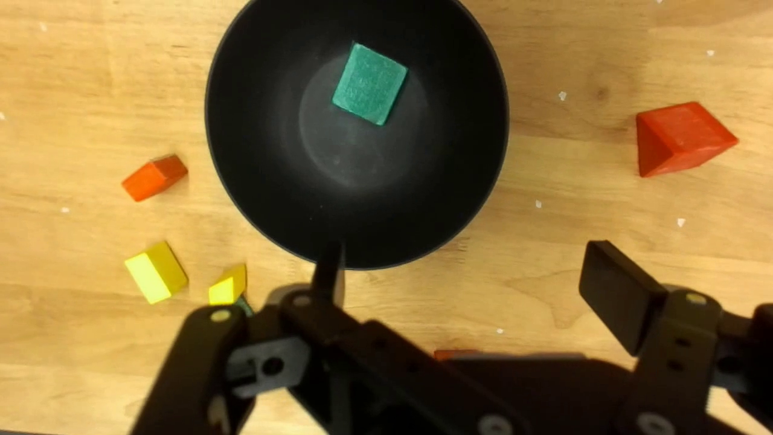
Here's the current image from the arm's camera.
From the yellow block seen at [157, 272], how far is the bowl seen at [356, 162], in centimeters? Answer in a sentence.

The direct distance between the yellow block seen at [157, 272] and the bowl seen at [356, 162] works out to 16.3 cm.

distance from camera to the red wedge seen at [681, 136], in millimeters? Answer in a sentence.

The estimated depth of the red wedge seen at [681, 136] from the camera is 279 mm.

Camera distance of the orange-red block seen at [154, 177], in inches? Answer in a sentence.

The distance between the lens and the orange-red block seen at [154, 177] is 11.5 in.

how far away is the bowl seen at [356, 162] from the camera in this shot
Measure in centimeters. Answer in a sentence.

The bowl seen at [356, 162] appears at a camera distance of 31.5 cm.

